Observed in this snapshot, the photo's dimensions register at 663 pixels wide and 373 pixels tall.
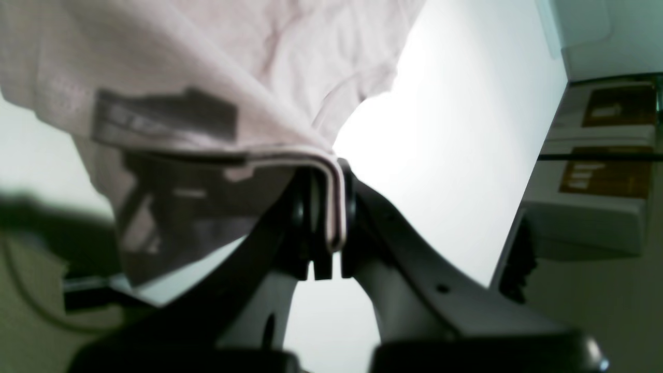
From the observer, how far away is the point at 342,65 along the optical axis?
0.848ft

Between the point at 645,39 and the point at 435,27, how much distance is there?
56.0 cm

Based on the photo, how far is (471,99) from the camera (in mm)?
424

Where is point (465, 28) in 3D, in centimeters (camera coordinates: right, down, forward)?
(19.1, -22.6, 40.3)

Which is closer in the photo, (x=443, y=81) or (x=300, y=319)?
(x=300, y=319)

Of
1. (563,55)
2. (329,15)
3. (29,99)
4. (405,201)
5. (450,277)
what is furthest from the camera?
(563,55)

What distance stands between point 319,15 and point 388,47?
8.6 centimetres

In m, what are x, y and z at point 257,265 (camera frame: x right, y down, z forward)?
(-0.018, 0.018, 0.067)

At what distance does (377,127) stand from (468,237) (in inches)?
10.53

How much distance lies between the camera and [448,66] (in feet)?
1.252

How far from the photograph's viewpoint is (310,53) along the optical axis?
0.774 feet

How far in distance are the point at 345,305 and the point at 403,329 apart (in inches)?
9.16

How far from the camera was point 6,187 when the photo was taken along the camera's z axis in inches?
5.59

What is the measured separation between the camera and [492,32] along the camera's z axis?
1.479 feet

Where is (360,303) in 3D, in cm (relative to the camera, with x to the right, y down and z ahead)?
(3.0, 12.1, 29.6)

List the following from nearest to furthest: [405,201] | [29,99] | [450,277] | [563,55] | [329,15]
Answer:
[450,277] < [29,99] < [329,15] < [405,201] < [563,55]

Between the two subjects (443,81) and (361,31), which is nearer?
(361,31)

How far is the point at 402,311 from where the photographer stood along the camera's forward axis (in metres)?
0.065

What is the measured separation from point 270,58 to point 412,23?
0.624 feet

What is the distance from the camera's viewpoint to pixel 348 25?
0.257 m

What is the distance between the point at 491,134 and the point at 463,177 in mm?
111

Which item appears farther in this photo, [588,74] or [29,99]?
[588,74]

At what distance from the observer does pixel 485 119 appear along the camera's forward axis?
0.455 metres
